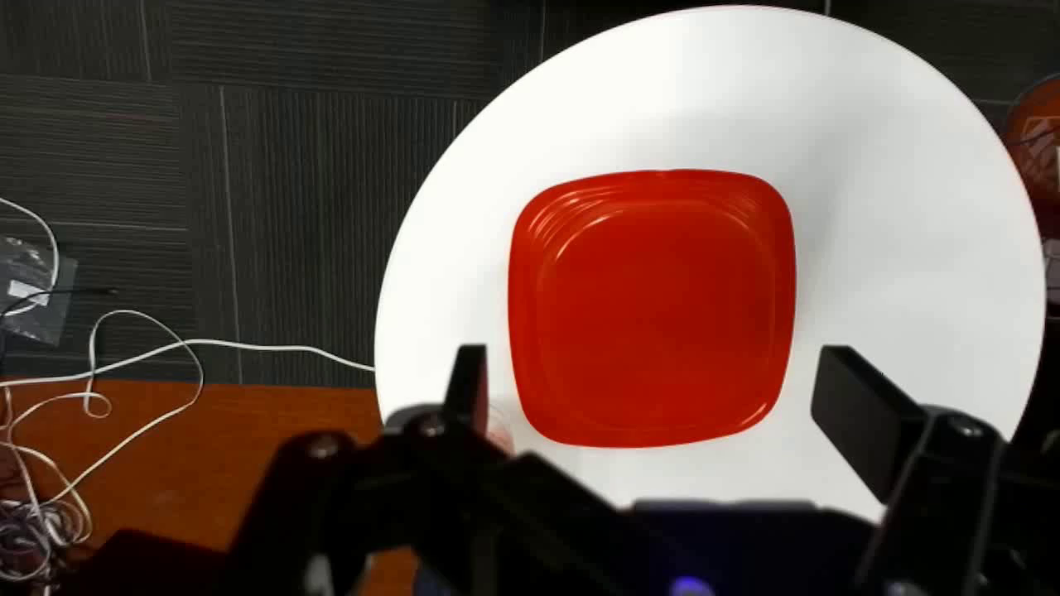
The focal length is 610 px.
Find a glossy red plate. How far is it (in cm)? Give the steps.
Pixel: (652, 263)
Edges: (509, 313), (794, 303)
Apparent size = sqrt((794 - 509)**2 + (313 - 303)**2) = 285 px
Real size ~ 24.7 cm
Distance = focal length * real size / apparent size = 610 * 24.7 / 285 = 52.9 cm
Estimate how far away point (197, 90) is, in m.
1.151
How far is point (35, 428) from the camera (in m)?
1.336
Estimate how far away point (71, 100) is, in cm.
115.0
